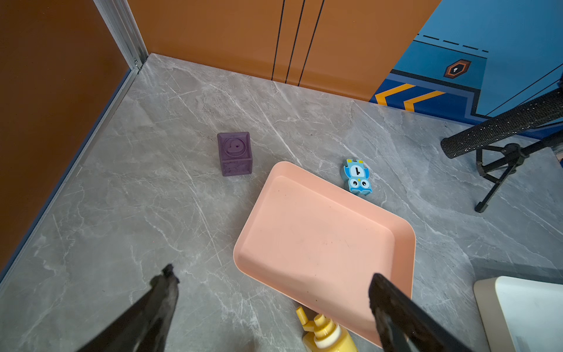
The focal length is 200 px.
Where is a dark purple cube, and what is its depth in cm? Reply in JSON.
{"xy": [235, 154], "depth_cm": 33.4}
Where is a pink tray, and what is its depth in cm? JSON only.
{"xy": [317, 238], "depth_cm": 34.6}
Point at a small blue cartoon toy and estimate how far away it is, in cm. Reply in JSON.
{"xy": [354, 171], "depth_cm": 39.4}
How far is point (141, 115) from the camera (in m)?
0.396
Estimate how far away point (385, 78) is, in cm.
48.2
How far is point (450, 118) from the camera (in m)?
0.560
